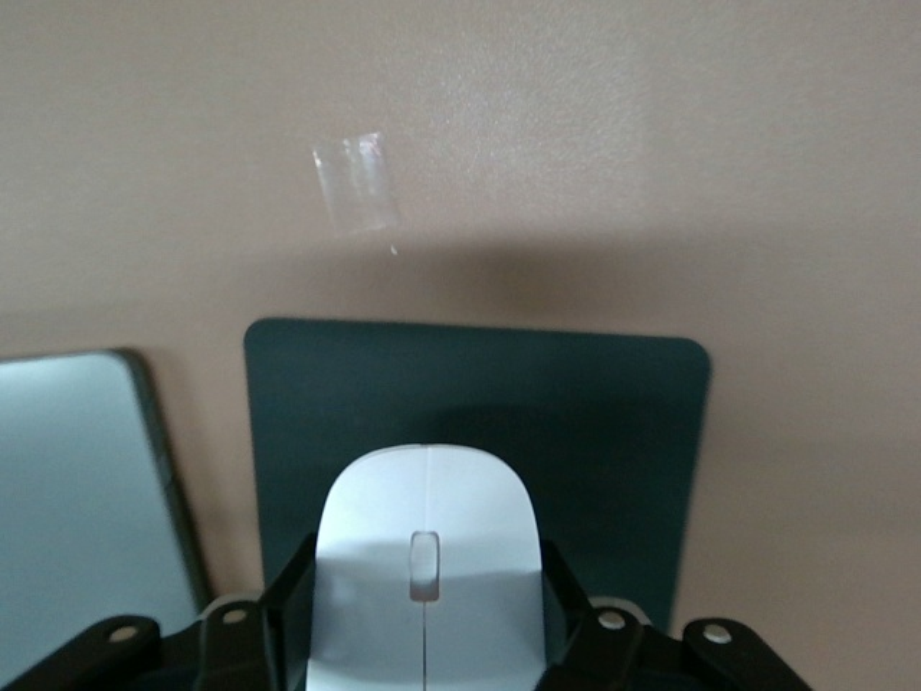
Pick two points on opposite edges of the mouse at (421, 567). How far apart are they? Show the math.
Physical size ≈ 5.6 cm
Edge pixels: (315, 567), (540, 567)
Apparent size = 540 − 315 = 225 px
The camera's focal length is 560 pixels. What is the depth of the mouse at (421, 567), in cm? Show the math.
Distance = focal length × physical size ÷ apparent size = 560 × 5.6 ÷ 225 = 13.9 cm
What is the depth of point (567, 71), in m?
0.167
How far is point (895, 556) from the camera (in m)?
0.197
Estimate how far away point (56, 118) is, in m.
0.185
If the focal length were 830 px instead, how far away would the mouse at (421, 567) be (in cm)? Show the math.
Distance = focal length × physical size ÷ apparent size = 830 × 5.6 ÷ 225 = 20.7 cm
